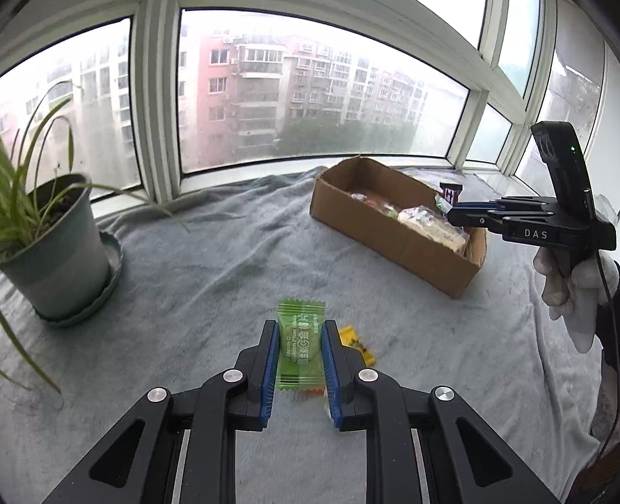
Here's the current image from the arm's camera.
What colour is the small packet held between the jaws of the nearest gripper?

Green

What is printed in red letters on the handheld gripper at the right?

The letters are white, not red; they read DAS

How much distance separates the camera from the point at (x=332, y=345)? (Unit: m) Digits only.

0.095

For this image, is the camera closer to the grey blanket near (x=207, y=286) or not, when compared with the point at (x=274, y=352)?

no

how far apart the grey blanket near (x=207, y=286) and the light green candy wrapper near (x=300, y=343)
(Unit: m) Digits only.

0.174

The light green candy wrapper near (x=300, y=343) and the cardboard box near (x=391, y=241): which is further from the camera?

cardboard box

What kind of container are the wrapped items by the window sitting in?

Box

